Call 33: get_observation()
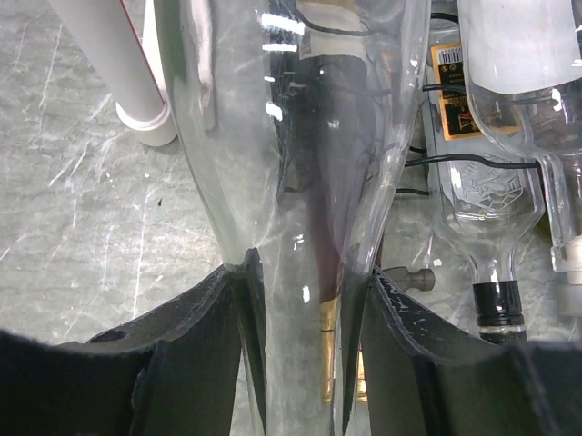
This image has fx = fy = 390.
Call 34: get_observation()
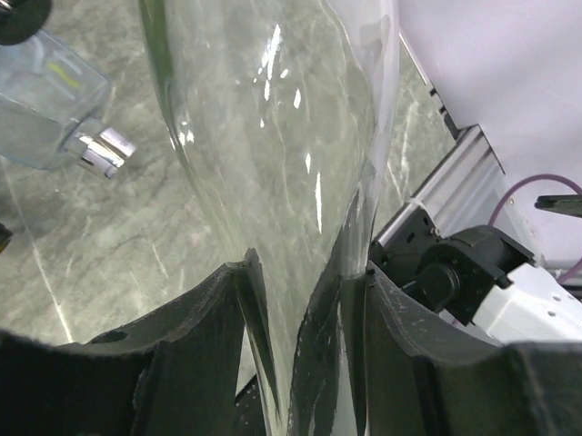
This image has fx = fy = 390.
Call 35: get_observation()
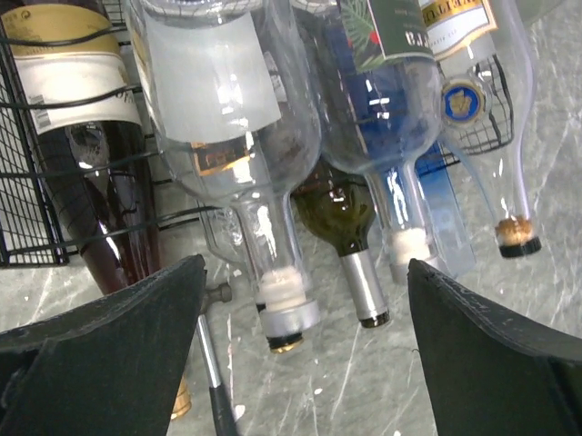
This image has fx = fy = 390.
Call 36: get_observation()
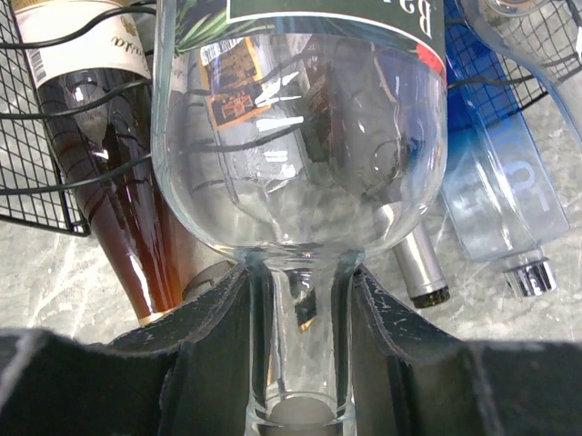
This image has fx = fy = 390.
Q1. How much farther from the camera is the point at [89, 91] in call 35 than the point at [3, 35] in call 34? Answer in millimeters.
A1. 114 millimetres

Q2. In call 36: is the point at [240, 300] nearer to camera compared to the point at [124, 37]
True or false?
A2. true

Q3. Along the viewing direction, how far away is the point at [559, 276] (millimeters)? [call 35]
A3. 511 millimetres

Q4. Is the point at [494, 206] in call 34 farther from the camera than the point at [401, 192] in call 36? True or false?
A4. true

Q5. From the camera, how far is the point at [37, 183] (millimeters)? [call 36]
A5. 317 millimetres

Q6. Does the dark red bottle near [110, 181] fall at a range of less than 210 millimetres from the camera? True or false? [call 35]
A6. false

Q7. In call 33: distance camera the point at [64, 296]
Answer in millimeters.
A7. 281 millimetres

